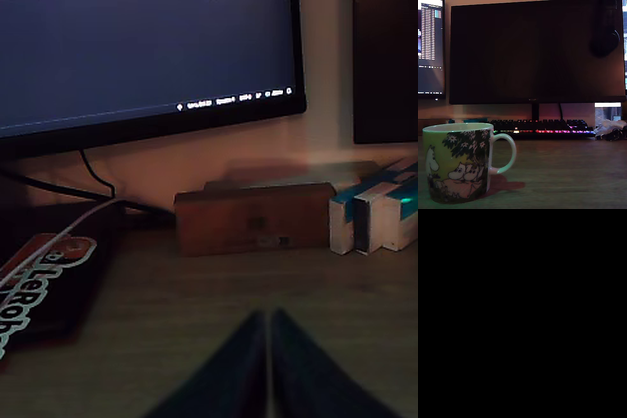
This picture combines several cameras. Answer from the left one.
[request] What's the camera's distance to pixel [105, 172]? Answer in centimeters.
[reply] ~63.4 cm
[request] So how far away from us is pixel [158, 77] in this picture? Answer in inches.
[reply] ~18.2 in
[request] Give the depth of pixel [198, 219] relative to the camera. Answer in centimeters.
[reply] ~54.3 cm
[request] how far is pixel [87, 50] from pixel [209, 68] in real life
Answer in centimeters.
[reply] ~10.0 cm
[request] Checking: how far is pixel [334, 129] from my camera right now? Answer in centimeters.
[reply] ~57.5 cm
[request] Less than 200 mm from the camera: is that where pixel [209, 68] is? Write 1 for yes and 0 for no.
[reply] 0
